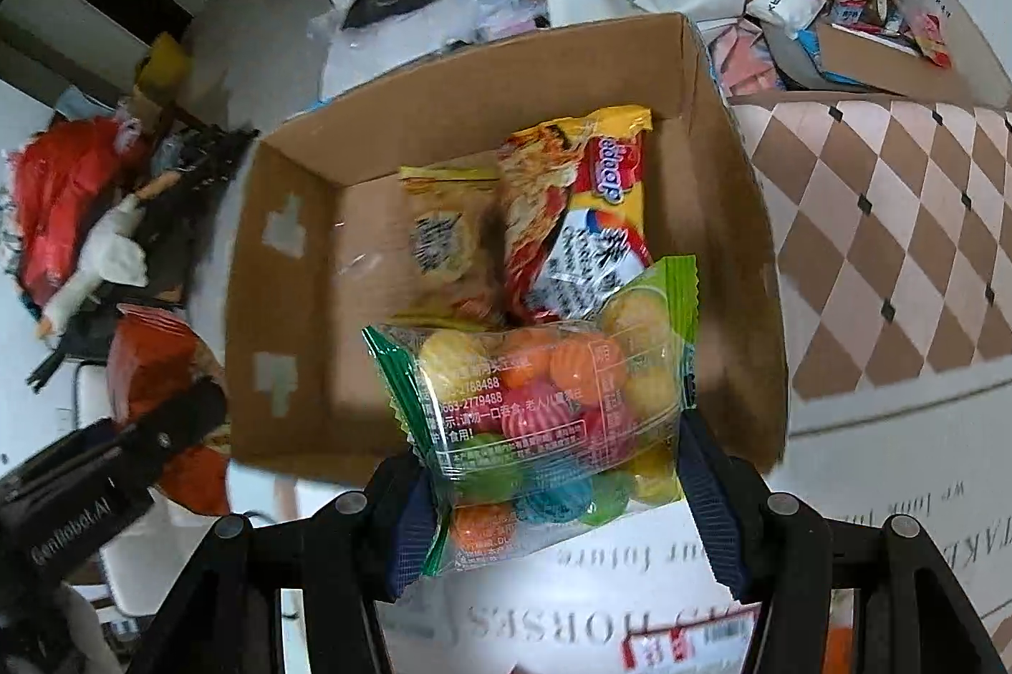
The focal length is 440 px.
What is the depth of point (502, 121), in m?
0.33
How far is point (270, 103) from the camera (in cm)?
166.3
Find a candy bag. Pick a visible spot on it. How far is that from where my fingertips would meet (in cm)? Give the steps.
Where the fingertips would meet: pixel (567, 424), depth ~ 12.9 cm
Candy bag: pixel (570, 173), depth ~ 30.4 cm
Forward = object depth - fingertip depth = 30.4 - 12.9 = 17.5 cm
Right of the fingertips ~ 0.3 cm
Down from the fingertips ~ -12.8 cm
Straight-line distance = sqrt(forward**2 + right**2 + down**2) = sqrt(17.5**2 + 0.3**2 + (-12.8)**2) = 21.7 cm
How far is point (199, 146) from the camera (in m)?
1.39
